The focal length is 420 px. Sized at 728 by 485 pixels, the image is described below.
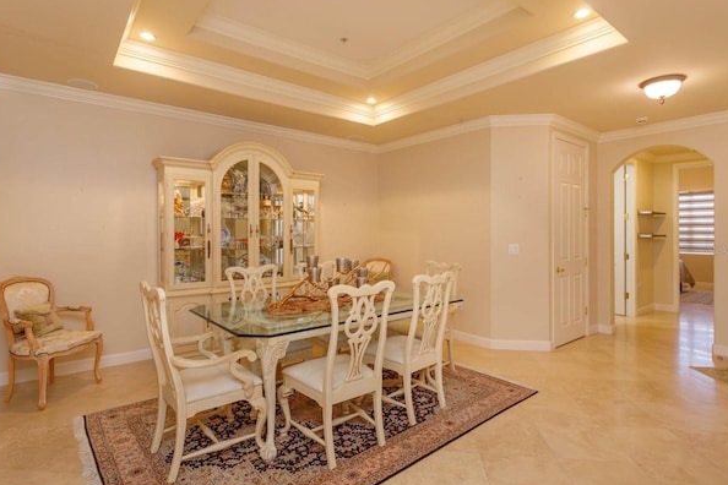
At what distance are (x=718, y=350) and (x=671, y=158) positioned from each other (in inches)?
141

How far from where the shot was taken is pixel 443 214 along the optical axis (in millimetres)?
5074

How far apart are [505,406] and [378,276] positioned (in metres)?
2.05

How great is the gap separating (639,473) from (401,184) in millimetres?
4074

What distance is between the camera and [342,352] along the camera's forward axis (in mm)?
3564

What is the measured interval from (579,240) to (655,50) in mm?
2425

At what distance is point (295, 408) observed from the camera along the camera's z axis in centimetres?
294

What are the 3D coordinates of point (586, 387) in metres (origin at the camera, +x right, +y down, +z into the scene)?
(1.80, 1.18, 3.38)

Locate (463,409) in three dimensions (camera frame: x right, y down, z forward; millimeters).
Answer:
(706, 1183, 2944)

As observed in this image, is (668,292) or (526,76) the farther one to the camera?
(668,292)

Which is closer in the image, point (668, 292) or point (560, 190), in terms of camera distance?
point (560, 190)

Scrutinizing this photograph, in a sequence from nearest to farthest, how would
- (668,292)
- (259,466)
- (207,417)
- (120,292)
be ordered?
(259,466) < (207,417) < (120,292) < (668,292)

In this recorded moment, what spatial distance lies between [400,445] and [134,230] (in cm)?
313

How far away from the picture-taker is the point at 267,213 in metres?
4.49

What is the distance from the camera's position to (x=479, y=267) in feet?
15.4

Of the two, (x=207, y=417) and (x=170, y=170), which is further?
(x=170, y=170)

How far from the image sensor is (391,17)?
3.05 metres

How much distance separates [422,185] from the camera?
5329 millimetres

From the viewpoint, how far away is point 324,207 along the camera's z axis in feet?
17.7

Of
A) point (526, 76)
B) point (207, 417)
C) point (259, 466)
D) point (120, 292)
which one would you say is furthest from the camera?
point (120, 292)

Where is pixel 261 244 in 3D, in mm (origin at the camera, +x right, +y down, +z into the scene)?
(-1094, 21, 4470)

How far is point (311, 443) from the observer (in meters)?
2.47

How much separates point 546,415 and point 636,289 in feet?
14.6
